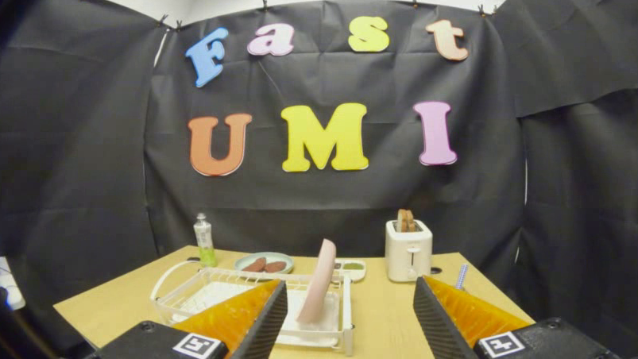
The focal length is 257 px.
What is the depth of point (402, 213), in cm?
81.0
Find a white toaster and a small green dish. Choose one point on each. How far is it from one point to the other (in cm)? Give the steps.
White toaster: pixel (409, 251), depth ≈ 67.1 cm
Small green dish: pixel (264, 262), depth ≈ 79.5 cm
Difference in the image plane ≈ 46.6 cm
Depth difference = 79.5 - 67.1 = 12.4 cm
Total distance = sqrt(difference in the image plane^2 + depth difference^2) = sqrt(46.6^2 + 12.4^2) = 48.2 cm
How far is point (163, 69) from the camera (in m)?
0.93
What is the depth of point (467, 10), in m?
1.00
